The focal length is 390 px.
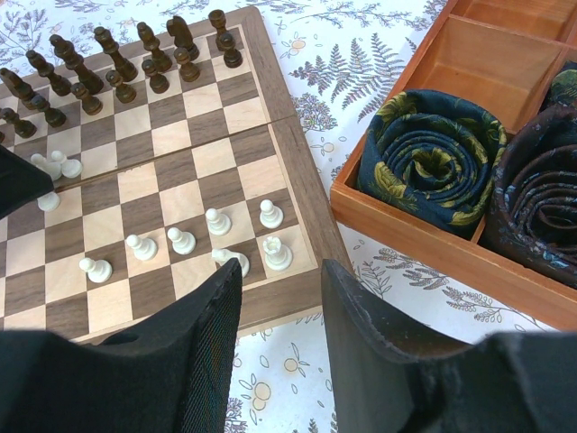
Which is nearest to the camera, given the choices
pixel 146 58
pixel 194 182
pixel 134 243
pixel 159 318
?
pixel 159 318

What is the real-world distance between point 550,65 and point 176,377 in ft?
1.091

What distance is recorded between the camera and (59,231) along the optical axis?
0.944ft

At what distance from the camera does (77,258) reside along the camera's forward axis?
276mm

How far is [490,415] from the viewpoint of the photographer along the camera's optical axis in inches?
1.36

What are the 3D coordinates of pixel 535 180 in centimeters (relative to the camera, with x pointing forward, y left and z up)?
(23.0, -14.6, 2.1)

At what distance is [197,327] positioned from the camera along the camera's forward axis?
0.082 meters

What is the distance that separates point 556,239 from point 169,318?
23.8 cm

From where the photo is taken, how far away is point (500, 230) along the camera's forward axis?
0.202 meters

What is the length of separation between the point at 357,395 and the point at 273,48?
1.167 feet

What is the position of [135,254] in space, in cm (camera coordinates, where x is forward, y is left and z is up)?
(26.6, 10.5, -2.6)

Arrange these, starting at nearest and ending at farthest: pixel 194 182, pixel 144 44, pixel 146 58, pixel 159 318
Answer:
pixel 159 318
pixel 194 182
pixel 144 44
pixel 146 58

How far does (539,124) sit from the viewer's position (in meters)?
0.206

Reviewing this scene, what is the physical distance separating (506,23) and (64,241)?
410 mm

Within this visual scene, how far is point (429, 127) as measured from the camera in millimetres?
262

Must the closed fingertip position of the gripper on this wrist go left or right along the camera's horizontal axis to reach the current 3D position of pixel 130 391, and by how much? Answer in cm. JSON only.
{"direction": "left", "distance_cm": 1.8}

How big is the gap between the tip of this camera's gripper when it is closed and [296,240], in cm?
11.1

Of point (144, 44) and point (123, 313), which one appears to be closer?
point (123, 313)

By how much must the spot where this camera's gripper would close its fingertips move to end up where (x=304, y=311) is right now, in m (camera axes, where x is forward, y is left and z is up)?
(0.095, -0.012, -0.040)

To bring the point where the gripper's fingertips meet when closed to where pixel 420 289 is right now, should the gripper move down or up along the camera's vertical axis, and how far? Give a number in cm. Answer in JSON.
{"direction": "down", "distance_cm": 2.8}

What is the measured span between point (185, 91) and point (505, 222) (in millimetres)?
262

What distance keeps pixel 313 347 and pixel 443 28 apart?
10.06 inches

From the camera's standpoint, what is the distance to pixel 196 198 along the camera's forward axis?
0.928 ft

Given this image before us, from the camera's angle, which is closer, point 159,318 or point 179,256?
point 159,318

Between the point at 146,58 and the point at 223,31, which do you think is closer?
the point at 223,31

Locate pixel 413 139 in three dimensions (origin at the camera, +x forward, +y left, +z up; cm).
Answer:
(26.2, -8.3, 5.1)

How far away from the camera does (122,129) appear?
1.056 ft
